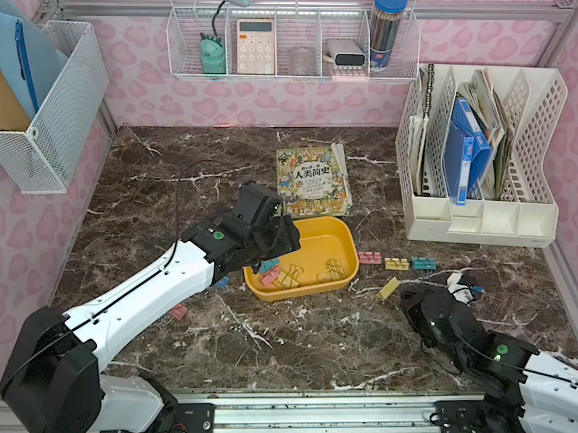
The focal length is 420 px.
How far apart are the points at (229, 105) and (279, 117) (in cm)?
15.3
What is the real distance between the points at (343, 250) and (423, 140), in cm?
30.6
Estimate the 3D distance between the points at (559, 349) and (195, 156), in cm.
95.5
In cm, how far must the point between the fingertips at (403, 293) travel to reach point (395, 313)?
5.6
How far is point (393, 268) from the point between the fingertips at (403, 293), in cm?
8.2
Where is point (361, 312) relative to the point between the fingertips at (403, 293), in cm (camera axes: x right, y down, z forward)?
-8.1, 4.9, 2.9
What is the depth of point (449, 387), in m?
0.791
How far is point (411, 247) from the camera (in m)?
0.982
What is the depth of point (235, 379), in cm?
80.1
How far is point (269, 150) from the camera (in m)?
1.185
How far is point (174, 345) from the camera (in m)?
0.845
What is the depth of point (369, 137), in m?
1.212
